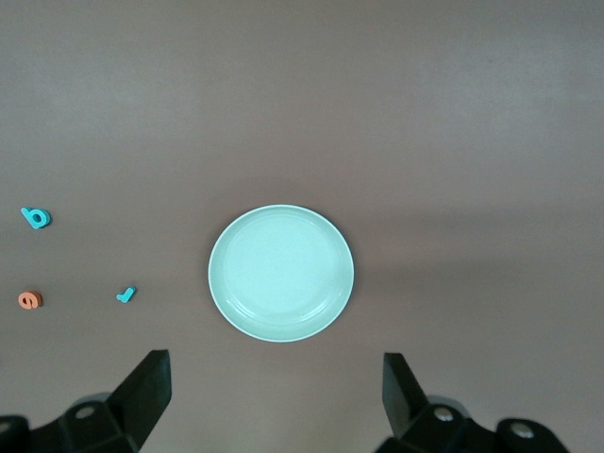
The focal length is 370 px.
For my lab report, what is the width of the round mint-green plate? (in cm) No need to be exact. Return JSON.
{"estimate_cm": 20}
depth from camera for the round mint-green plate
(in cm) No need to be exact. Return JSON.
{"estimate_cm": 52}
